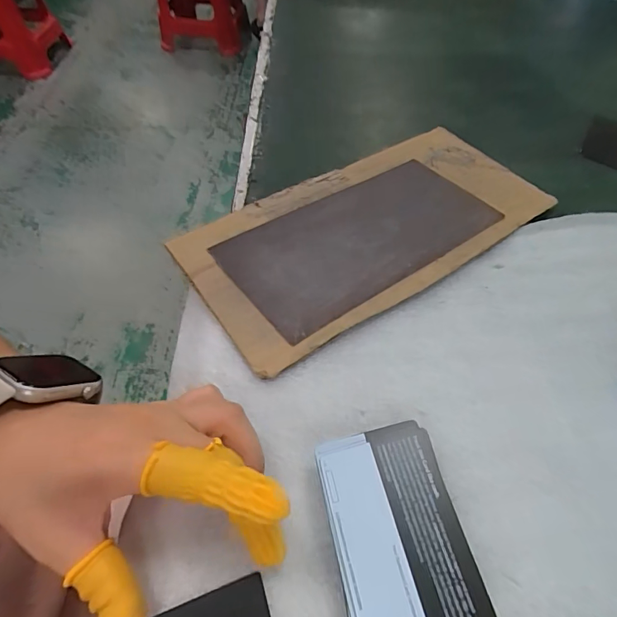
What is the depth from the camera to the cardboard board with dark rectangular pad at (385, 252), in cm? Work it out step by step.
Edges: (215, 319), (492, 159)
Real size parallel to the image plane ≈ 24.3 cm
Size in pixels = √((492 − 215)² + (319 − 159)²) = 320 px
Focal length ≈ 420 px
Distance = focal length × real size / size in pixels = 420 × 24.3 / 320 = 31.9 cm
